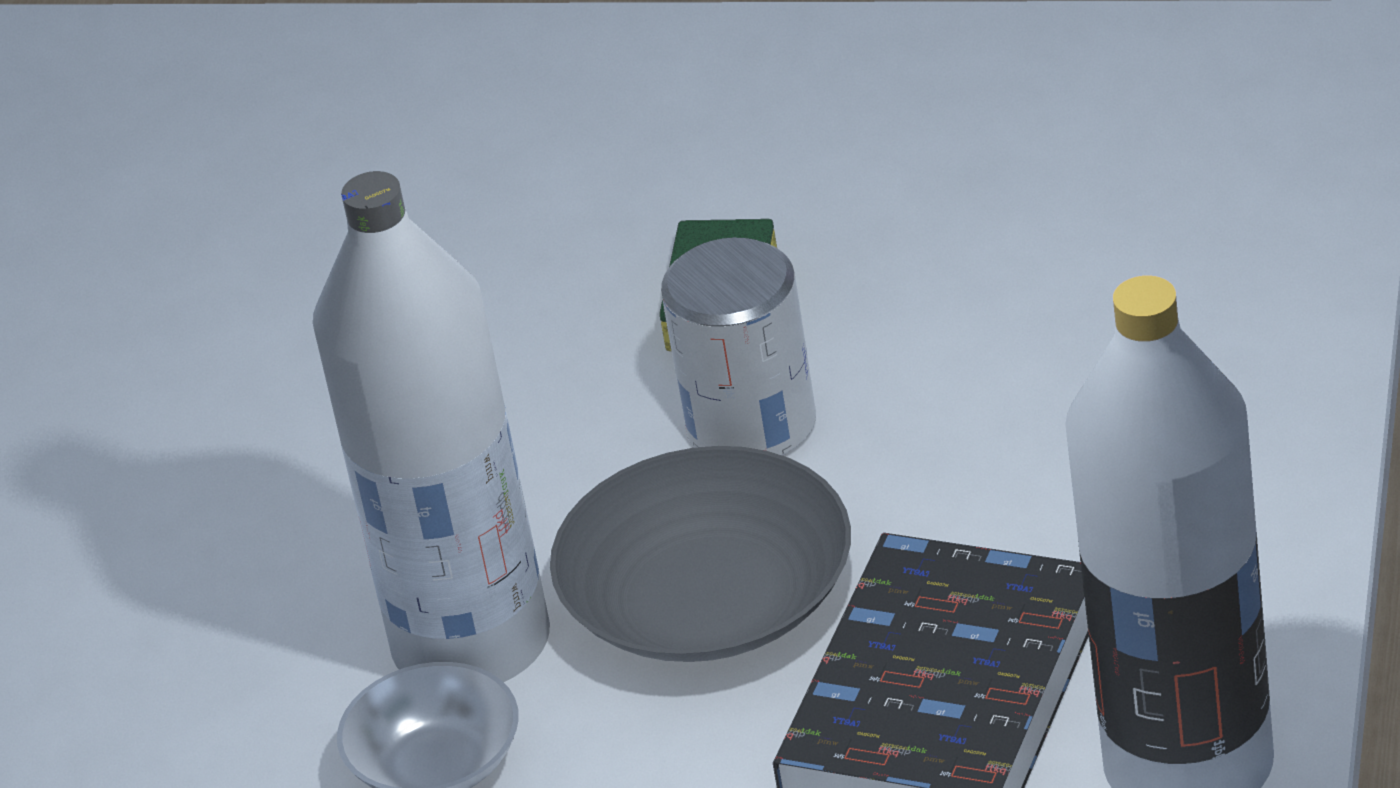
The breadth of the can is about 0.07 meters.
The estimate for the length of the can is 0.12 meters.
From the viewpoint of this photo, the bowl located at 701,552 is 2.71 meters away.
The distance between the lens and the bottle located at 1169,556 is 2.40 meters.
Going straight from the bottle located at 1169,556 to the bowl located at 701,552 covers 0.39 meters.
